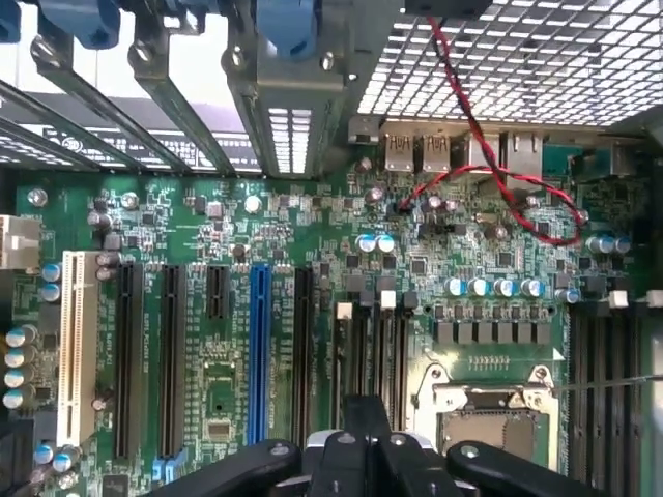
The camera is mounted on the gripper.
farther from lens, the spot at pixel (240,121) or the socket located at (496,410) - The socket located at (496,410).
farther from lens, the spot at pixel (253,380) or the spot at pixel (140,29) - The spot at pixel (253,380).
farther from lens, the spot at pixel (650,192) or the spot at pixel (78,120) - The spot at pixel (650,192).
estimated depth of the spot at pixel (363,294) - 18.6 cm.
depth of the spot at pixel (196,244) - 19.8 cm.
Distance (the socket located at (496,410), the spot at pixel (78,120)) - 21.9 cm.
Euclidean the spot at pixel (196,244)–the spot at pixel (253,380) - 7.0 cm.
the spot at pixel (240,121)–the spot at pixel (363,294) distance - 9.5 cm.
